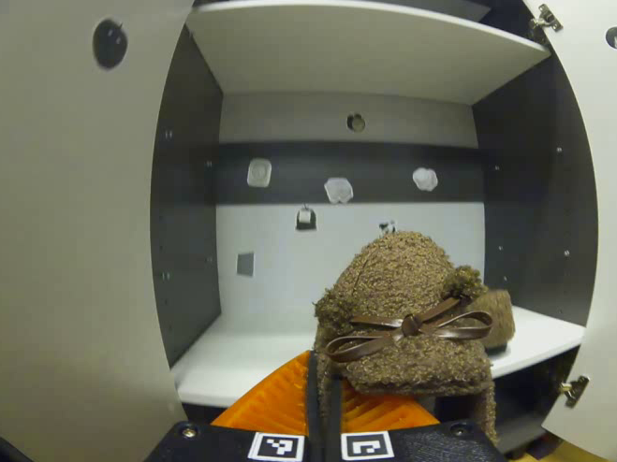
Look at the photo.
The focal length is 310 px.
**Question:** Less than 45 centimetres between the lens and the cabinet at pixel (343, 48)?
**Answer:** yes

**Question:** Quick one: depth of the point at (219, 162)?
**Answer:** approximately 45.9 centimetres

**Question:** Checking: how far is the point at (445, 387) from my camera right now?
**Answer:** approximately 9.7 centimetres

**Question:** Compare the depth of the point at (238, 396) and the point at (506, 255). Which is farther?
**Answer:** the point at (506, 255)

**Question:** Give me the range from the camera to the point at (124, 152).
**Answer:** approximately 16.1 centimetres

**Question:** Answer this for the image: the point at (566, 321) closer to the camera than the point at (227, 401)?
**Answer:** no

